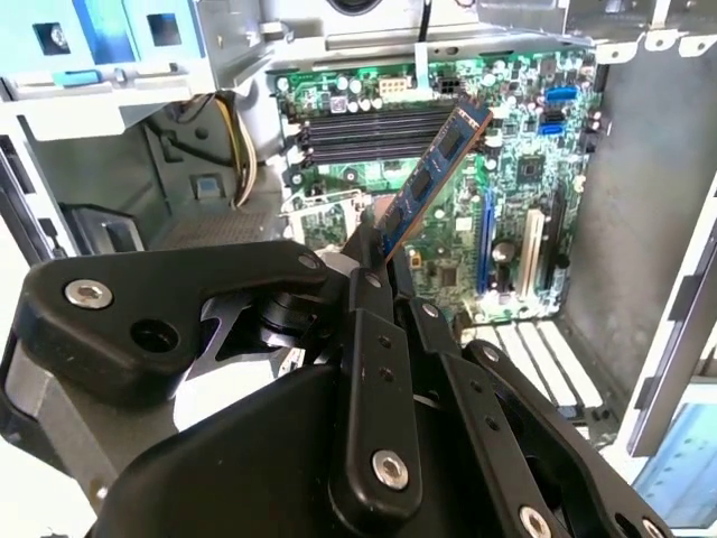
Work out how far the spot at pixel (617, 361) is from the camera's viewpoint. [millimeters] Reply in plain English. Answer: From where the picture was taken, the spot at pixel (617, 361) is about 348mm away.
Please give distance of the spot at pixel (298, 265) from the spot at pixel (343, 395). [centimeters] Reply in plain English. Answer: A string stretched from the spot at pixel (298, 265) to the spot at pixel (343, 395) would measure 4cm.
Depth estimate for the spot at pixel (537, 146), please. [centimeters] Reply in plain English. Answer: From where the picture was taken, the spot at pixel (537, 146) is about 35cm away.
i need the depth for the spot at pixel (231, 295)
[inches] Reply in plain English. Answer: The estimated depth of the spot at pixel (231, 295) from the camera is 4in.
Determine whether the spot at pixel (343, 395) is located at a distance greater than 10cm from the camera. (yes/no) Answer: No.
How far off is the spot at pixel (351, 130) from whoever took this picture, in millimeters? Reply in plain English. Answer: The depth of the spot at pixel (351, 130) is 333mm.
